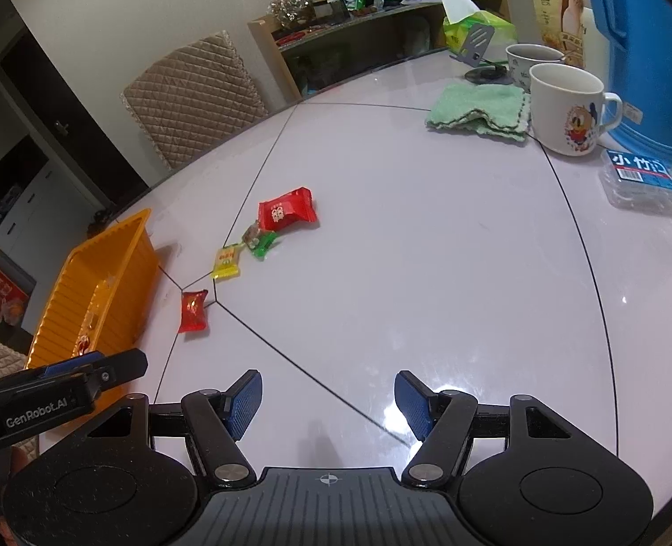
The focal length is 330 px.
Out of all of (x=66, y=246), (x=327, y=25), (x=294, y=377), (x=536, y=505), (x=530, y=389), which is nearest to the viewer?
(x=536, y=505)

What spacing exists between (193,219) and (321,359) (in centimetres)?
30.7

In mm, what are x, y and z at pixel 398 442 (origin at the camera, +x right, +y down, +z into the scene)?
(40, 108, 190)

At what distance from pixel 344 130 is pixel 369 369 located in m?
0.350

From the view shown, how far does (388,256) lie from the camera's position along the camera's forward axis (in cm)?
28.2

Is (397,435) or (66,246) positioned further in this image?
(66,246)

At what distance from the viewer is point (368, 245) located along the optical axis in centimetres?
29.7

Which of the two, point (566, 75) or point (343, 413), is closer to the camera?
point (343, 413)

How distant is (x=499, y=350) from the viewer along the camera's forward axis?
0.202 meters

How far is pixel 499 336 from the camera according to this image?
0.208 metres

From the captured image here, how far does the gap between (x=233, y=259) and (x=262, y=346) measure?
109 millimetres

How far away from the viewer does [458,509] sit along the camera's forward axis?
43 mm

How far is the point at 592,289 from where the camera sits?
0.198 meters

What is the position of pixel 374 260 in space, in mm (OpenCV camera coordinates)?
(34, -11, 284)

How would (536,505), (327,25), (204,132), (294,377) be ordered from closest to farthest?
(536,505), (294,377), (327,25), (204,132)

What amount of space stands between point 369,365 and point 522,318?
11.7 cm

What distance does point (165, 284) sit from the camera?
37.3 cm

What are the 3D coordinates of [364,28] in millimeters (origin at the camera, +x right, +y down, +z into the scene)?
(125, -1048, 1123)

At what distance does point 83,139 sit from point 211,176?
2894 mm

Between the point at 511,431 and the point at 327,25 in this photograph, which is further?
the point at 327,25

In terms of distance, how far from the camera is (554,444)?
0.183ft

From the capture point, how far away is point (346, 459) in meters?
0.193

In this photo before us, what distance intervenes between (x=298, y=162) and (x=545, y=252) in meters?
0.322
